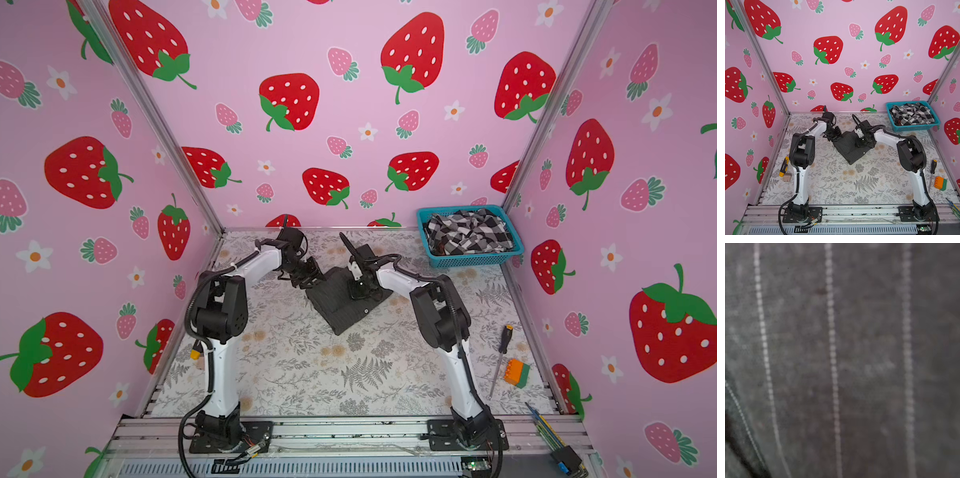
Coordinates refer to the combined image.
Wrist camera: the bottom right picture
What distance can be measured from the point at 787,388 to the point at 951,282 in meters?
0.041

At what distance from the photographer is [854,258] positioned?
0.179 feet

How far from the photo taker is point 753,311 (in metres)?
0.057

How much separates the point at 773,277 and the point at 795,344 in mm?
16

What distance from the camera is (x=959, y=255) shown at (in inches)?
2.17

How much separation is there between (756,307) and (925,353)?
0.128ft

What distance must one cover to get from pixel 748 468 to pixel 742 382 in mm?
36

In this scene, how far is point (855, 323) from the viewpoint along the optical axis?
0.059 meters

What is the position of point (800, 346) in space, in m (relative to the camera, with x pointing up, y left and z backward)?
(0.003, 0.011, -0.061)

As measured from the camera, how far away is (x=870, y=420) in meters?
0.067

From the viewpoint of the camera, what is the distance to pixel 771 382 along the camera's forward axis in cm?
6.5

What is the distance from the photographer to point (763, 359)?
6.3 cm

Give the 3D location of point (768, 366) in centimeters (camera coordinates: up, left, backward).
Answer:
(-0.1, 2.0, -6.4)

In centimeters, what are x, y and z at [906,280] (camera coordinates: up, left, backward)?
(1.5, -1.2, -5.6)

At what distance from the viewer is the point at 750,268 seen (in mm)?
54

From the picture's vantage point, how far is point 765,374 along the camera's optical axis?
65 mm
